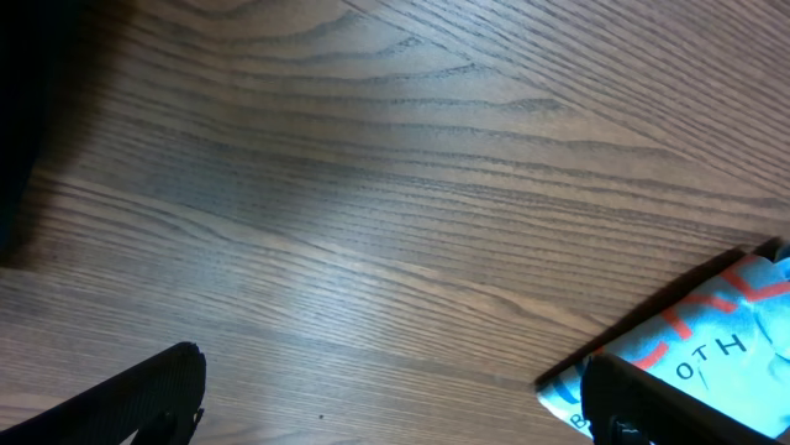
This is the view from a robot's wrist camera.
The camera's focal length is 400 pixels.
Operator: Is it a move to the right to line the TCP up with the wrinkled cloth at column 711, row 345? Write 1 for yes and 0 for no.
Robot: 1
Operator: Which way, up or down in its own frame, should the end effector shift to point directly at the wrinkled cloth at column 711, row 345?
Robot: Shift down.
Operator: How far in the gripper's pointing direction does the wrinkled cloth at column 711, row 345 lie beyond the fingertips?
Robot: 5.0 inches from the fingertips.
